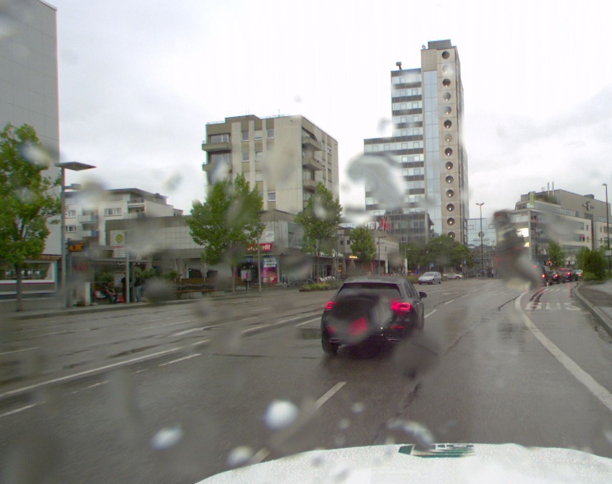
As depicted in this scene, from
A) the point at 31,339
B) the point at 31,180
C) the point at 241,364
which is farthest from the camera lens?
the point at 31,180

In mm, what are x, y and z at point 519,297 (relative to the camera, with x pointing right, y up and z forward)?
(11785, -3000, 23320)

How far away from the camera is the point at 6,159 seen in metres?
24.4

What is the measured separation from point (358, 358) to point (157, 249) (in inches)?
1751

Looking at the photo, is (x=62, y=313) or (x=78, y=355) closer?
(x=78, y=355)

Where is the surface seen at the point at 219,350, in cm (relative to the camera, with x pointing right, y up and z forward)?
(-148, -203, 934)

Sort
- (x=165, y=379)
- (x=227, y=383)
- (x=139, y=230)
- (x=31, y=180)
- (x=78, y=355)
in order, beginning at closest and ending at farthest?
1. (x=227, y=383)
2. (x=165, y=379)
3. (x=78, y=355)
4. (x=31, y=180)
5. (x=139, y=230)

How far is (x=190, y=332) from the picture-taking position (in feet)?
41.2

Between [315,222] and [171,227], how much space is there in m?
15.9

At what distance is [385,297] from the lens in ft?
24.8

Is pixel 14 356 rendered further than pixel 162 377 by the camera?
Yes

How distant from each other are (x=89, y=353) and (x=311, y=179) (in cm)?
5885

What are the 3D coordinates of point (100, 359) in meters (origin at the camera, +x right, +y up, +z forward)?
(-3.29, -2.00, 8.96)

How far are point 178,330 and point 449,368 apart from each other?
27.4ft

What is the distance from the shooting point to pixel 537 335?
9624mm

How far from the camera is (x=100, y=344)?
11.0 meters

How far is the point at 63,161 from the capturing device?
890 inches

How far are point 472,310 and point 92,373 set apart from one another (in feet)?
41.0

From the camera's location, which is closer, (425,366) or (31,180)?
(425,366)

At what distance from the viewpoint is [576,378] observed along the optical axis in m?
5.50

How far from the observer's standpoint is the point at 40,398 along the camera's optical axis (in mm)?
6192

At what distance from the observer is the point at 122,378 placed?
7.18 metres

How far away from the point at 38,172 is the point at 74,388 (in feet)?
70.7
